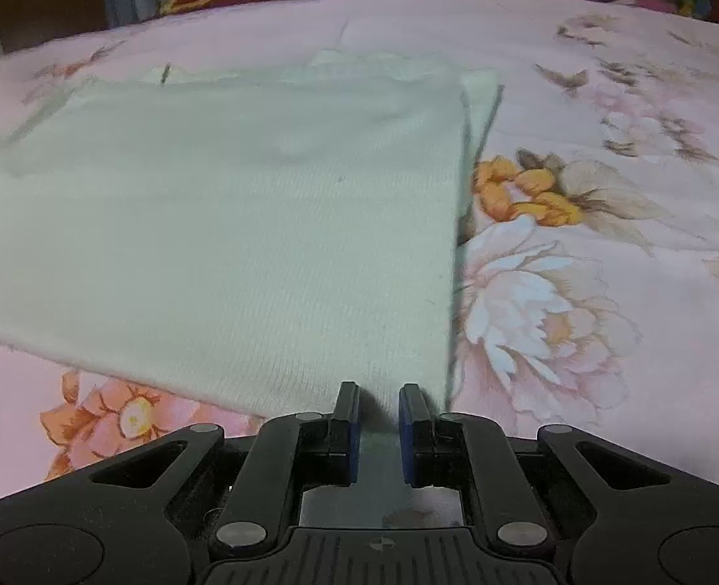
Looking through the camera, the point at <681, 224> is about 20.3 centimeters away.
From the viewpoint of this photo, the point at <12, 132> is 35.1 centimeters away.
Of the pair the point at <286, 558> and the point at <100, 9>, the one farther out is the point at <100, 9>.
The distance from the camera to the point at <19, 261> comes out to 22.8 centimeters.
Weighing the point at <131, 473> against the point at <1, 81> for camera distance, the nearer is the point at <131, 473>.
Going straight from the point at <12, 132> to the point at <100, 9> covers 194.5 centimeters.
